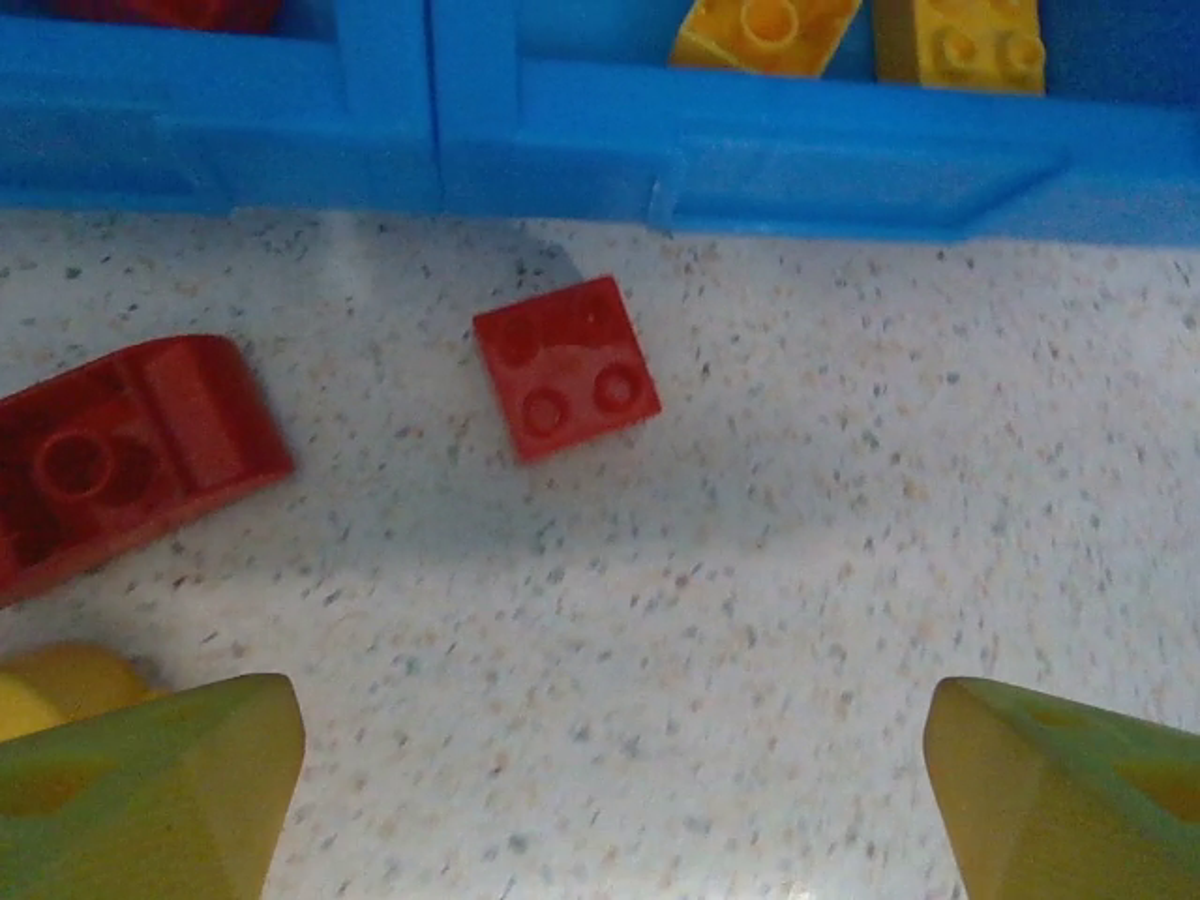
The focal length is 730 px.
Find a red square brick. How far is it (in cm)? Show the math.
Position in the image: (565, 366)
Endpoints: (540, 296), (592, 439)
Apparent span = √((592 - 540)² + (439 - 296)²) = 152 px
True span ≈ 3.1 cm
Depth = focal length × true span / apparent span = 730 × 3.1 / 152 = 14.9 cm
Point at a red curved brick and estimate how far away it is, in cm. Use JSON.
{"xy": [122, 450], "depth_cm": 13.5}
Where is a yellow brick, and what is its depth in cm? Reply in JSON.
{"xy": [49, 685], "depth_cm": 12.6}
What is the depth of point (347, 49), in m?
0.104
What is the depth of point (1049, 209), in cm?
14.7
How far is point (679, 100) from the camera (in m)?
0.120
